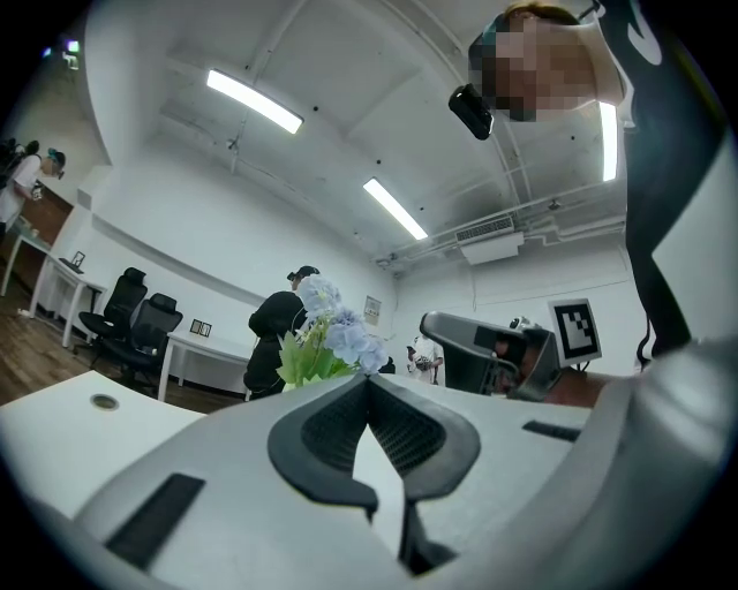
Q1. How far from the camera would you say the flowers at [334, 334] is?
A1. The camera is 0.20 meters from the flowers at [334, 334].

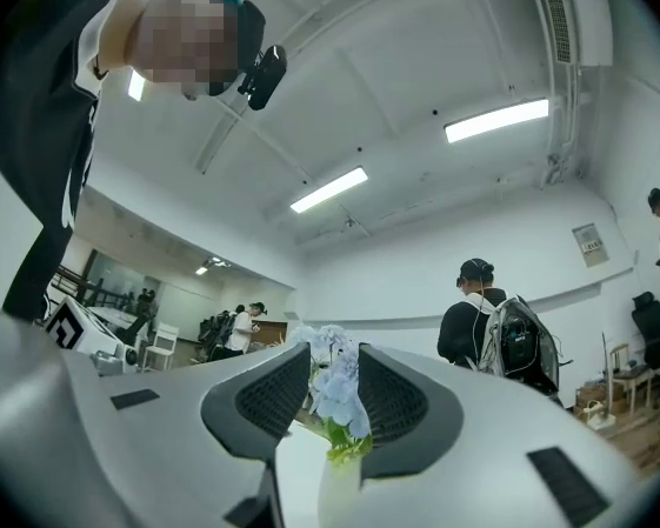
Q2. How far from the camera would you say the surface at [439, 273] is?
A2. The camera is 2.36 meters from the surface at [439, 273].

